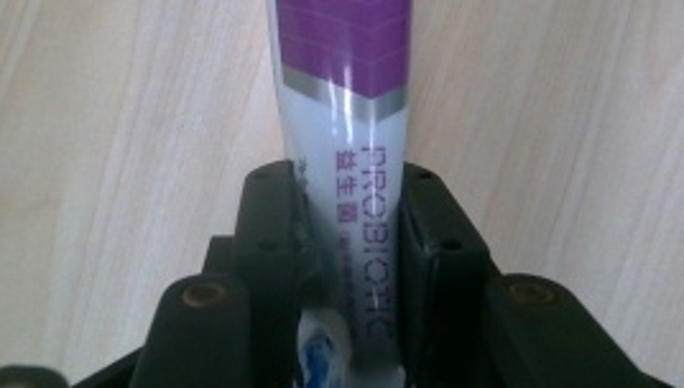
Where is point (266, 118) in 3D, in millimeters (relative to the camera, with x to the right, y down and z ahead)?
(-24, -24, 175)

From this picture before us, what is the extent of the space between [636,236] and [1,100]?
208mm

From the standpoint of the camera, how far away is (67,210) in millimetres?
173

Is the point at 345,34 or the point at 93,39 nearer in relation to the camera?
the point at 345,34

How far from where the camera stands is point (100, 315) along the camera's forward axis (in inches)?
6.90

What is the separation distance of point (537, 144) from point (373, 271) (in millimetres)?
109

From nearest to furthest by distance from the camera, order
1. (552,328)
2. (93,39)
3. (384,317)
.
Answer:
1. (552,328)
2. (384,317)
3. (93,39)

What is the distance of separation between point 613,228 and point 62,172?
176mm

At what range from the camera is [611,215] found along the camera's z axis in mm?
182

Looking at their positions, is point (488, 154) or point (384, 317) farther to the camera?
point (488, 154)

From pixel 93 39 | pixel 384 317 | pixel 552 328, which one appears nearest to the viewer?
pixel 552 328

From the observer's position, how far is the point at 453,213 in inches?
3.50

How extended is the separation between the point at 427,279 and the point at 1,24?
0.544ft

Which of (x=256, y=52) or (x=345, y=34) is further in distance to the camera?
(x=256, y=52)

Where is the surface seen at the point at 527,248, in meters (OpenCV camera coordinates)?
(0.057, 0.017, 0.181)

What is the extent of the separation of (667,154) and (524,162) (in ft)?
0.144

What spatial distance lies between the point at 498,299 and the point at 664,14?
5.90 inches

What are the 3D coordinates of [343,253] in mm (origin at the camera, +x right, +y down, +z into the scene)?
(0, 10, 90)

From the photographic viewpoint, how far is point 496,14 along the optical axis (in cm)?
17.7

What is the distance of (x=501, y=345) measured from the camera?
0.069m

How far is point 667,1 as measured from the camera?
7.08 inches

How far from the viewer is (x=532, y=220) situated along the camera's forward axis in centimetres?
18.1

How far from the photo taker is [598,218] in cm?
18.2
